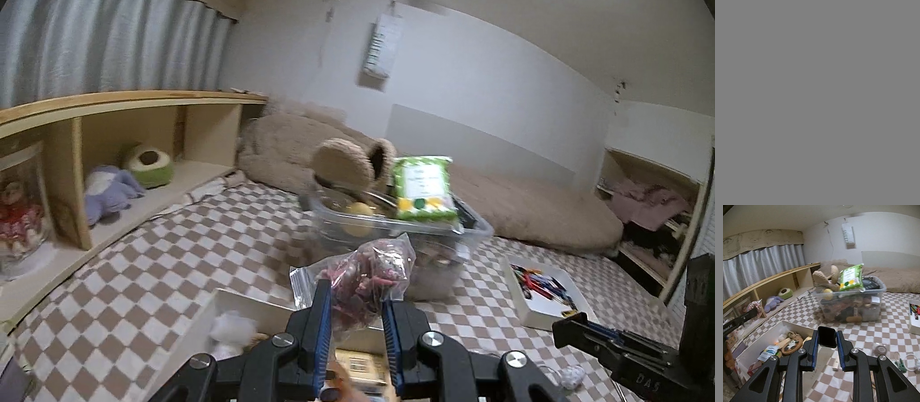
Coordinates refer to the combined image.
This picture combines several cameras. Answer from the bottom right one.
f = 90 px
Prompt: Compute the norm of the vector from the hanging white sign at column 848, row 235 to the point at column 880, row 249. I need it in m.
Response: 0.416 meters

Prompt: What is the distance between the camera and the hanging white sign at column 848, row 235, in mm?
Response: 851 millimeters

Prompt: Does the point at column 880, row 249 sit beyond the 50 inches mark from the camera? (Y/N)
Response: N

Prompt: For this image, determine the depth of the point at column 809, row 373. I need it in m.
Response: 0.205 meters

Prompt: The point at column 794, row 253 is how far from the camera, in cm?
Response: 117.9 centimeters

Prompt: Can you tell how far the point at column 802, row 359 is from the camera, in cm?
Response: 6.9 centimeters

